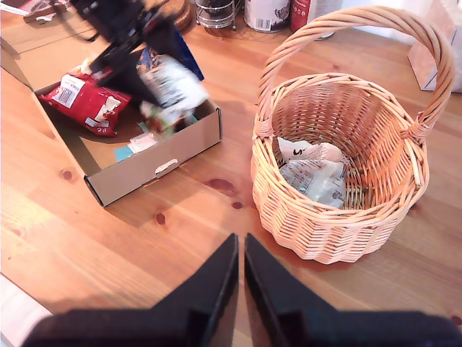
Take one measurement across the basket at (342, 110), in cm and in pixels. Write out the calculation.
Actual size ≈ 17.6 cm
Opposite edges: (257, 111), (426, 152)
Apparent size = √((426 − 257)² + (152 − 111)²) = 174 px
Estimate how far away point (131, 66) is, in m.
0.371
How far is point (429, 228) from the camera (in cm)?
41.8
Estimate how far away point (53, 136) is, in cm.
51.7
